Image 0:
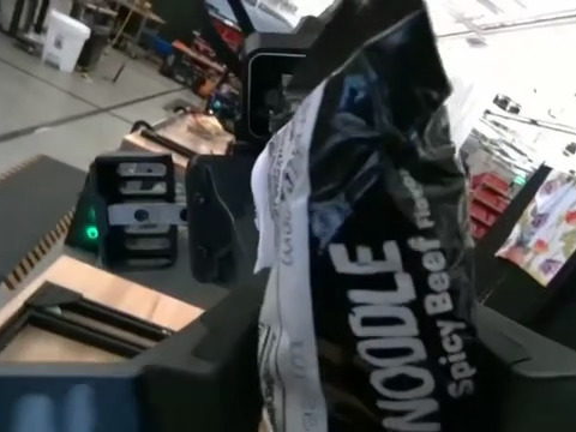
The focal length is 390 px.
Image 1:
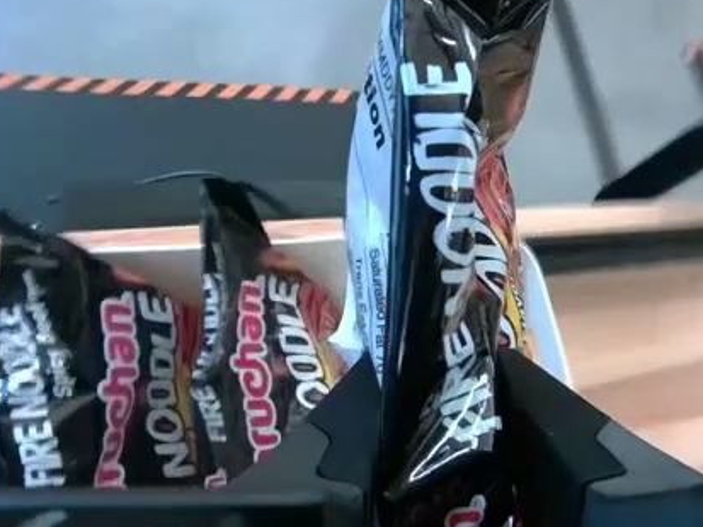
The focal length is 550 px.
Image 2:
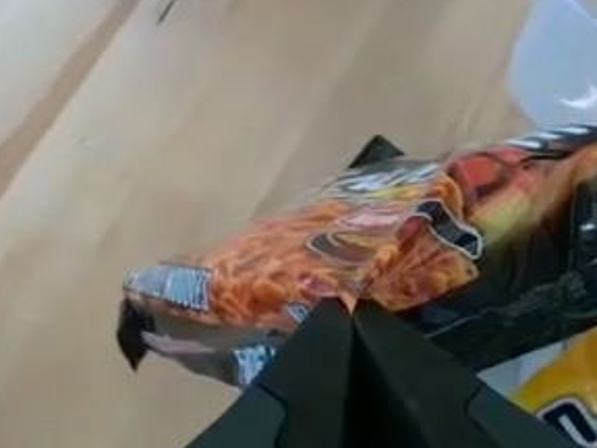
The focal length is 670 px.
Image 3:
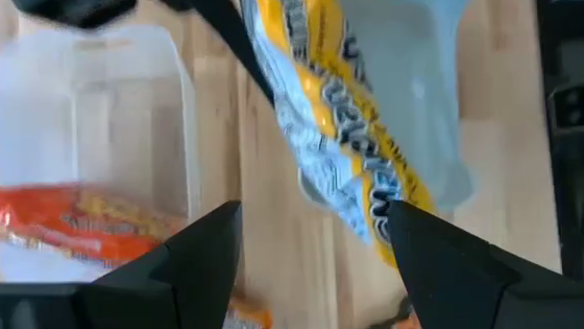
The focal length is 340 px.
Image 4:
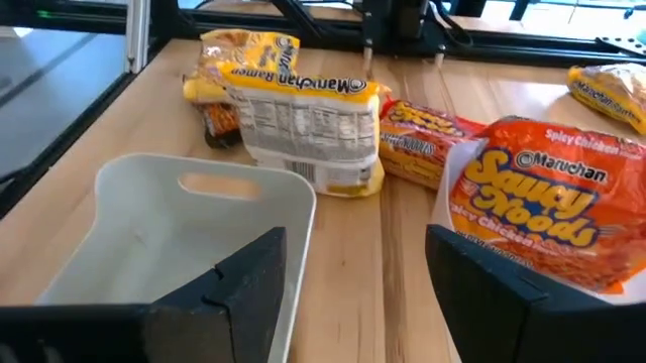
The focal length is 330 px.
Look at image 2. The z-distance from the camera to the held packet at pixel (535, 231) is 11.0 centimetres.
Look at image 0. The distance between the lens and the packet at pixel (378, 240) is 6.6 centimetres.
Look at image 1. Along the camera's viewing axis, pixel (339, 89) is 140.1 centimetres out.
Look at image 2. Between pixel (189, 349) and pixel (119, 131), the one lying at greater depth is pixel (119, 131).
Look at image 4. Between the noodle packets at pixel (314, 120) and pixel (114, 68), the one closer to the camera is the noodle packets at pixel (314, 120).
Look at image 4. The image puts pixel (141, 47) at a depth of 44.3 centimetres.
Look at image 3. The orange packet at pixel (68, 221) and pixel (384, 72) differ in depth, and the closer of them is the orange packet at pixel (68, 221).
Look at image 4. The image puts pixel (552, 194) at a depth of 19.7 centimetres.
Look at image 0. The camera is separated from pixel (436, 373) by 6.7 centimetres.
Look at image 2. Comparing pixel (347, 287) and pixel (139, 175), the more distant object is pixel (139, 175).
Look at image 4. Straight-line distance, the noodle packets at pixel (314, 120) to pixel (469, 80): 31.6 centimetres.
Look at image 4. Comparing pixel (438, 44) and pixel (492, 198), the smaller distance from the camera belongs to pixel (492, 198).
